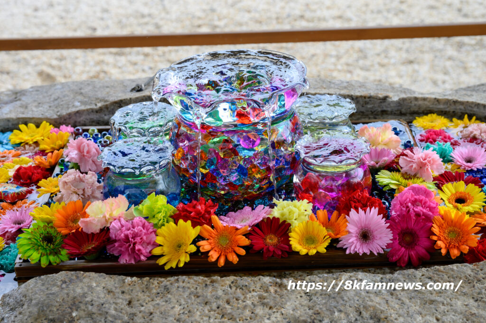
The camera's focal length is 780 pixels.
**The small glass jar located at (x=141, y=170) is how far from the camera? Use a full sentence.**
From the viewpoint of this photo, the small glass jar located at (x=141, y=170) is 127 cm away.

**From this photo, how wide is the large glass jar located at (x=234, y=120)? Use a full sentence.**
Measured across, the large glass jar located at (x=234, y=120) comes to 25 cm.

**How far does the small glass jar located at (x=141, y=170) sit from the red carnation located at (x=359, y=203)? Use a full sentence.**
A straight line from the red carnation located at (x=359, y=203) to the small glass jar located at (x=141, y=170) would be 36 cm long.

